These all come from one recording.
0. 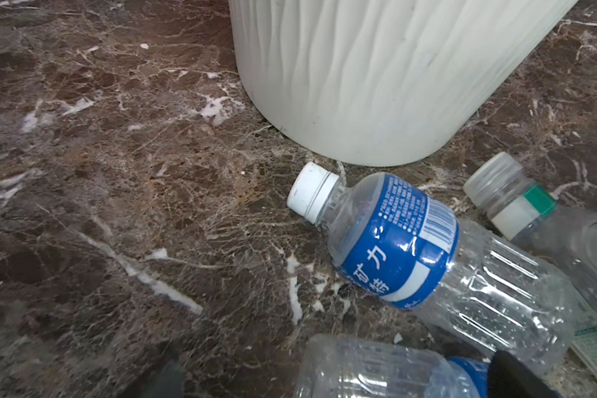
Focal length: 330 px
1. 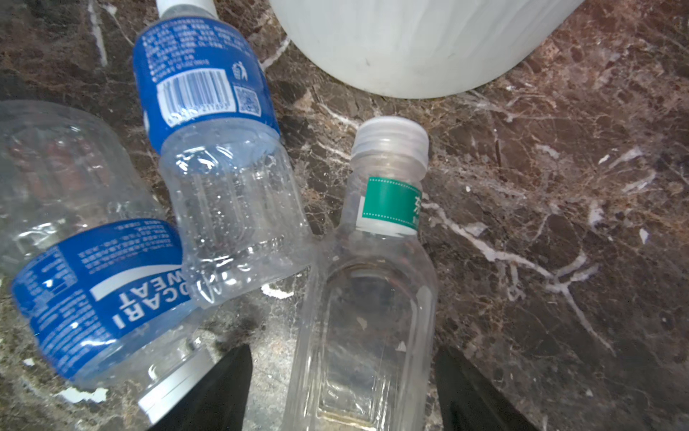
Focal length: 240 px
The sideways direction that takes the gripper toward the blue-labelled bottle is left.
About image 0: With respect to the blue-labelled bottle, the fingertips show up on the left side of the frame.
